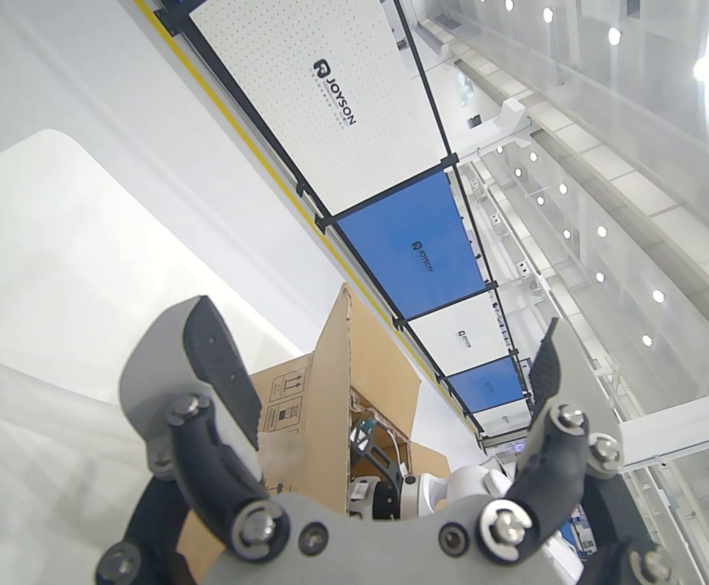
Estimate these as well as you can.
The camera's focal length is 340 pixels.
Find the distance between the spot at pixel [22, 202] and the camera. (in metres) ~0.3 meters.
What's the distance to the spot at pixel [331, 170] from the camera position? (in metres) ~2.4 meters.
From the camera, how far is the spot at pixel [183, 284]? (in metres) ~0.5 meters.
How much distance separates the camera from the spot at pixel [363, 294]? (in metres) ~3.0 meters.
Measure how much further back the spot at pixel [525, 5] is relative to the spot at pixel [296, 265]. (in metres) ~6.3 meters.
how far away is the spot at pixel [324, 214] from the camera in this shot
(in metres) ~2.7 meters.
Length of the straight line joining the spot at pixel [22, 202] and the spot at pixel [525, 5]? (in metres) ~12.2 meters.
